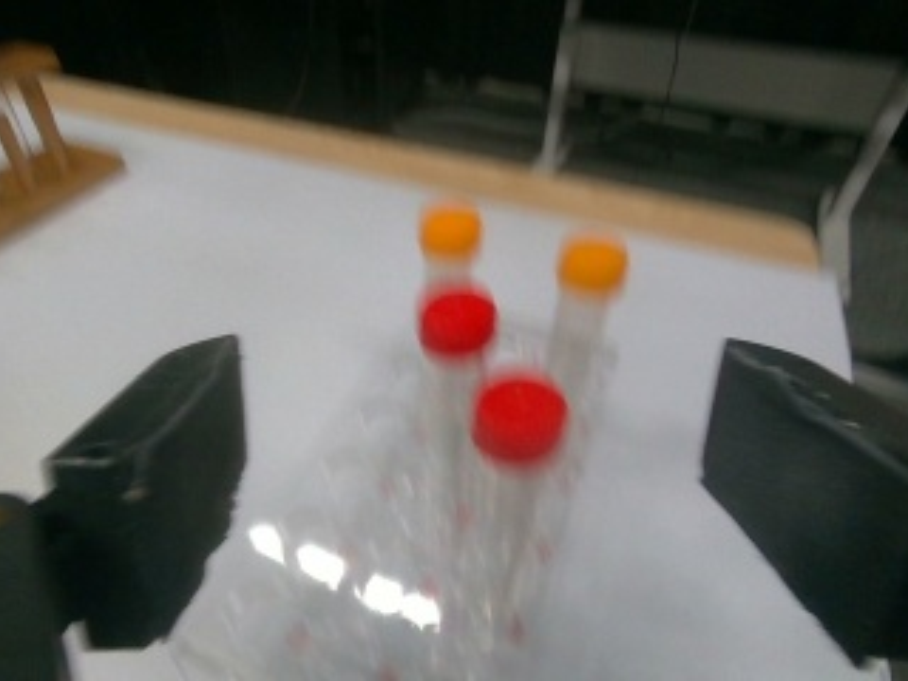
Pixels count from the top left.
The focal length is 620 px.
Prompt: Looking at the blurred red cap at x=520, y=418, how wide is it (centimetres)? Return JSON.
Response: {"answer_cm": 1.9}

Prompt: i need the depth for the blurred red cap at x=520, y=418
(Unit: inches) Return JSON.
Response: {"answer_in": 5.1}

